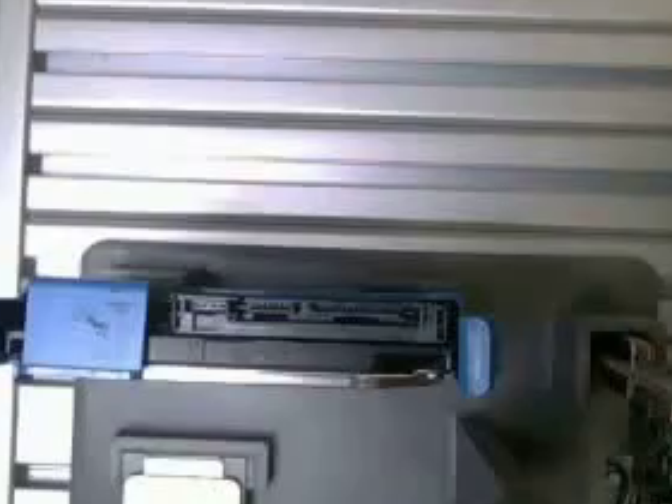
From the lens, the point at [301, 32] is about 365 mm away.
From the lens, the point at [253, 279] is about 362 mm away.
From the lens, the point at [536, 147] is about 364 mm away.
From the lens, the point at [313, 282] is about 360 mm away.
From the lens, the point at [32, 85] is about 369 mm away.
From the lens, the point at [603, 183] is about 363 mm away.
